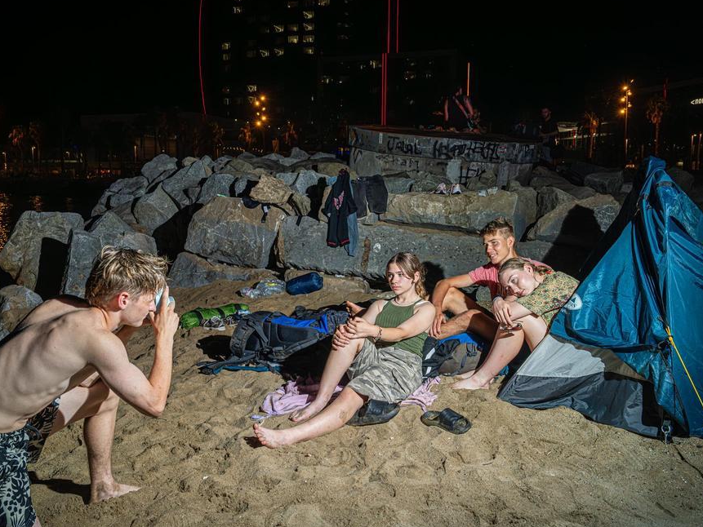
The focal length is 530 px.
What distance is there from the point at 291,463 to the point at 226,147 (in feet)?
250

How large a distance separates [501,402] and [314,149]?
31796 millimetres

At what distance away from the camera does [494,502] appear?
132 inches

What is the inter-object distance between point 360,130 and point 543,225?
18.7 feet

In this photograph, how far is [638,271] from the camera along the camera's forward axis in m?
4.51

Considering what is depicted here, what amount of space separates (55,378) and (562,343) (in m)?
3.87

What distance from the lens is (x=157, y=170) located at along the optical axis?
53.3 feet

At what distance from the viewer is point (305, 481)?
3490 mm

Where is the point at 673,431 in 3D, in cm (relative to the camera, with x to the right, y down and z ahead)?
(249, 130, 418)

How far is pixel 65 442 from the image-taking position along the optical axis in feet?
13.1

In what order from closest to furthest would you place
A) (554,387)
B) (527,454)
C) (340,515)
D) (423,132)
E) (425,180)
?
1. (340,515)
2. (527,454)
3. (554,387)
4. (425,180)
5. (423,132)

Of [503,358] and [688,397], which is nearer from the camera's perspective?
[688,397]

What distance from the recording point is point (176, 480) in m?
3.48

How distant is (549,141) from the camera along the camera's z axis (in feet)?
49.1

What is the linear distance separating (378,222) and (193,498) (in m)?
6.18

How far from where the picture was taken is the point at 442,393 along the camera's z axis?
4.87 meters

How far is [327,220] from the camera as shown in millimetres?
8982

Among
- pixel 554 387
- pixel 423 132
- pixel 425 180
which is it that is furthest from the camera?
pixel 423 132

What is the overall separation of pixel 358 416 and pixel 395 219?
514cm

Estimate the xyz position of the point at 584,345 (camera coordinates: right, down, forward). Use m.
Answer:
(1.97, 0.70, 4.56)

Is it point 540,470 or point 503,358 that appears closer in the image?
point 540,470

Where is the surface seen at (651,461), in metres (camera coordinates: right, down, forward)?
(2.14, 1.41, 3.85)

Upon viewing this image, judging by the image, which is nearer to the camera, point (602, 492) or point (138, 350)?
point (602, 492)
